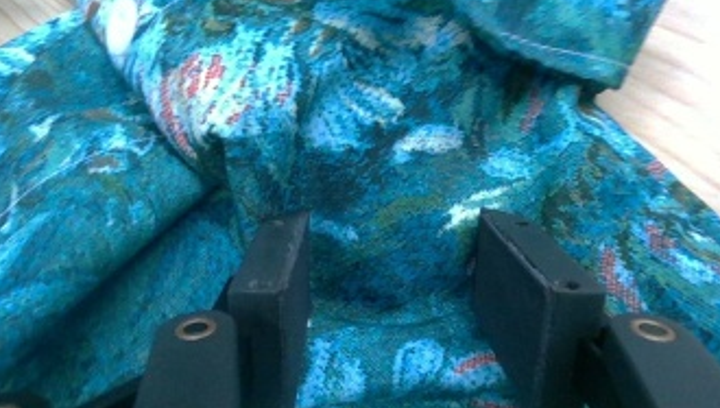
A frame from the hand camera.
the cloth at (361, 125) depth from viewpoint ... 100 mm
pixel (531, 66) z-depth ... 110 mm
camera-to-pixel (300, 121) distance ... 97 mm
nearest to cam (pixel (297, 380)|pixel (502, 16)) ... pixel (297, 380)
